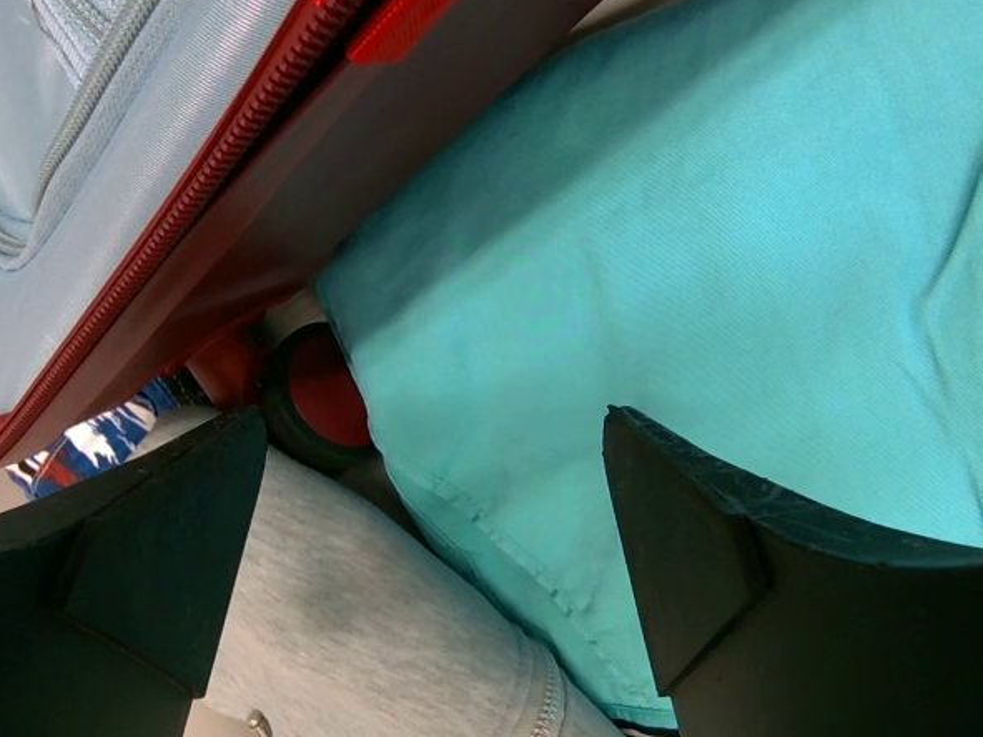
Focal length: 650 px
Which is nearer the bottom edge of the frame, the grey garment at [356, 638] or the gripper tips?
the grey garment at [356, 638]

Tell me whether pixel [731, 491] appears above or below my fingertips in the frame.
below

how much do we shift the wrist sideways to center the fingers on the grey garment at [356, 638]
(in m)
left 0.026 meters

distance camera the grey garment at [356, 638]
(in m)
about 0.212 meters

